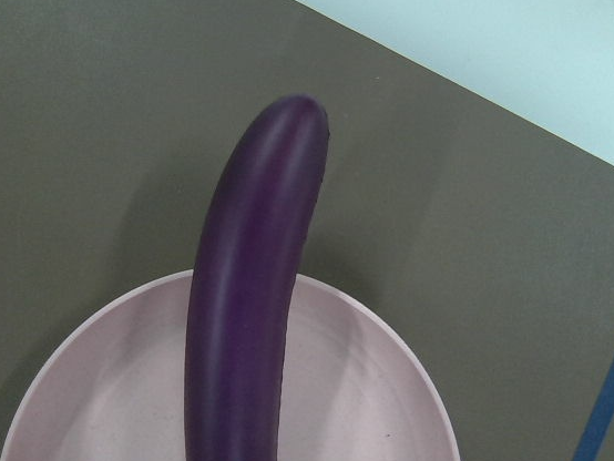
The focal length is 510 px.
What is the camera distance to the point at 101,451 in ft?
0.780

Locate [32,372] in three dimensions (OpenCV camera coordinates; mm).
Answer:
(-134, 69, 246)

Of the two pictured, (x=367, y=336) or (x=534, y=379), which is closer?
(x=367, y=336)

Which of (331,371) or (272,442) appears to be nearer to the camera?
(272,442)

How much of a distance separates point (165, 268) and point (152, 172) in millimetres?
51

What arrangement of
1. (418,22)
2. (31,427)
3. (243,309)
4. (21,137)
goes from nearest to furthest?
1. (243,309)
2. (31,427)
3. (21,137)
4. (418,22)

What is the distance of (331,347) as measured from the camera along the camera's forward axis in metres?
0.249

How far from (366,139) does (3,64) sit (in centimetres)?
19.6

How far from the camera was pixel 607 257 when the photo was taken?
274 millimetres

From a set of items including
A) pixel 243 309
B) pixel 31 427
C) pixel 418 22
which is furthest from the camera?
pixel 418 22

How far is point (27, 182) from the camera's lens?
10.20 inches

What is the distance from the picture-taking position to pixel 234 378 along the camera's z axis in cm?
19.4

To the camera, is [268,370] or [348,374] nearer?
[268,370]

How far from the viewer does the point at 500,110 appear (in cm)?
28.2

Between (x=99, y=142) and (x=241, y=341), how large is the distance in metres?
0.140

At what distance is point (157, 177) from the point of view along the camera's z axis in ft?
0.865

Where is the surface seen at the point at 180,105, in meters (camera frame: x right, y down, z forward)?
(-0.067, -0.066, 0.270)

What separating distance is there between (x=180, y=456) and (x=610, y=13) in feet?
1.422

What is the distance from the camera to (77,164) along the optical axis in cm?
26.2

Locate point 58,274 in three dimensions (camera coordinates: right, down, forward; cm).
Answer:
(-12.5, 2.2, 25.4)

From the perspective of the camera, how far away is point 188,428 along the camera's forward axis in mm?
202

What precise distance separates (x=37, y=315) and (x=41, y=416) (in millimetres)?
51

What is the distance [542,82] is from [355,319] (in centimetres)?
26.3
